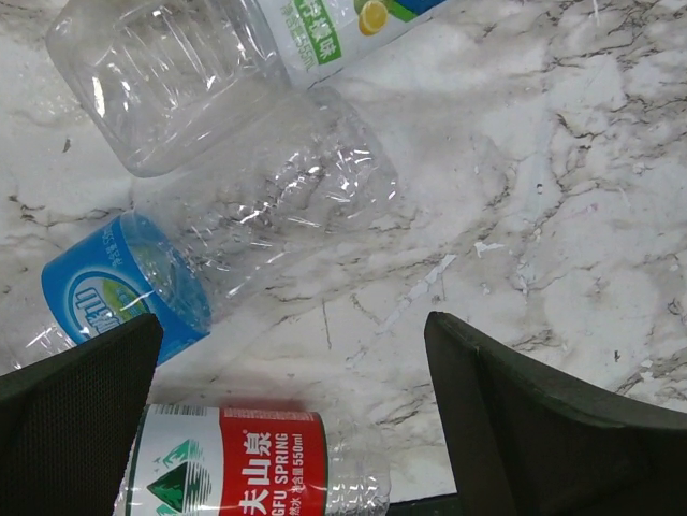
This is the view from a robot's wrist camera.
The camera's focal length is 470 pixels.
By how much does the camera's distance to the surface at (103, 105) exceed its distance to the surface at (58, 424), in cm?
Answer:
6.3
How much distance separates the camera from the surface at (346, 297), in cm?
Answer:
25.8
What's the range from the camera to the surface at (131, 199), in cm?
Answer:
21.8
